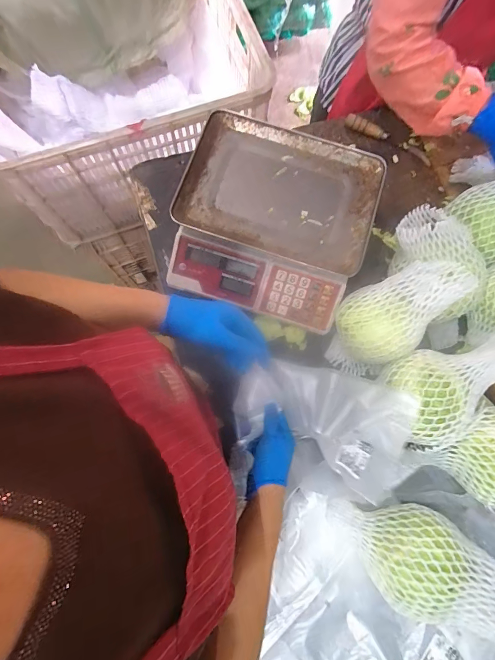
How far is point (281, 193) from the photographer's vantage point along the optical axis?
1.877ft

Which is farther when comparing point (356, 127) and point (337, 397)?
point (356, 127)

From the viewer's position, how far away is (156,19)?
2.561 ft

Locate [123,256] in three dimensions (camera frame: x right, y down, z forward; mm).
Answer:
(-379, -224, 1020)

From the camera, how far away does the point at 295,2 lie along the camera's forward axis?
1455 millimetres

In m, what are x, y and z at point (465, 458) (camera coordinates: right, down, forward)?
(0.328, 0.193, 0.501)

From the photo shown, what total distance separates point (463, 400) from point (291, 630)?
43.9 centimetres

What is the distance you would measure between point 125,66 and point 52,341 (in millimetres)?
884

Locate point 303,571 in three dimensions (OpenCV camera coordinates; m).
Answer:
(0.089, 0.388, 0.536)

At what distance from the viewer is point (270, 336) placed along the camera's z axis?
620 mm

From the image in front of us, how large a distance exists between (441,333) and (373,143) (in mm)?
423

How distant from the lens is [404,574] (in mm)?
439

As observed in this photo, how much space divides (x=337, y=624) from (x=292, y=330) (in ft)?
1.559

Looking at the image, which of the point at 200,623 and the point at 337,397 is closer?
the point at 200,623

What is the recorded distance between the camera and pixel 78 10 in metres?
0.719

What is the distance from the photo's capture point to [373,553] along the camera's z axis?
47.0cm

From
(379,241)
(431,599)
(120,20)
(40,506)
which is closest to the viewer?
(40,506)

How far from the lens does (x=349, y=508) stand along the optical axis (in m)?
0.513

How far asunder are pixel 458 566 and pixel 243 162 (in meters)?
0.683

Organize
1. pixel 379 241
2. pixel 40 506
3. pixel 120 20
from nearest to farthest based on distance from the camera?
pixel 40 506
pixel 379 241
pixel 120 20

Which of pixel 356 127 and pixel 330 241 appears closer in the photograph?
pixel 330 241

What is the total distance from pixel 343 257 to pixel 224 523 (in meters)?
0.427

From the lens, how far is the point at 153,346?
0.332m
